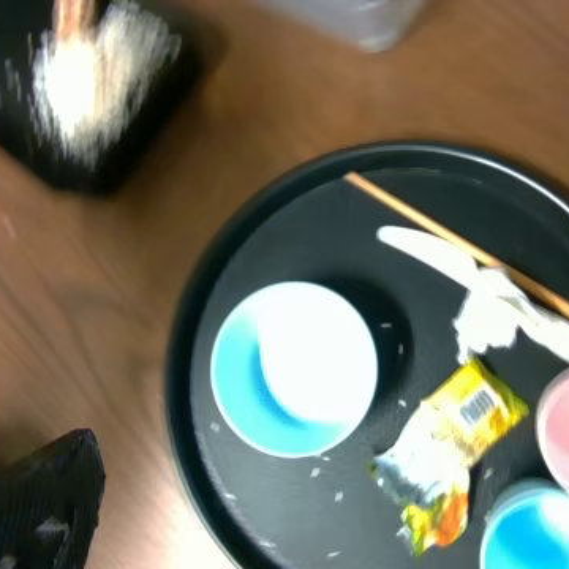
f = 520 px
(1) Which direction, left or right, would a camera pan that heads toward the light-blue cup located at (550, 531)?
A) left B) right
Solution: B
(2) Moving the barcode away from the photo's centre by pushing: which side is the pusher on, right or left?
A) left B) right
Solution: A
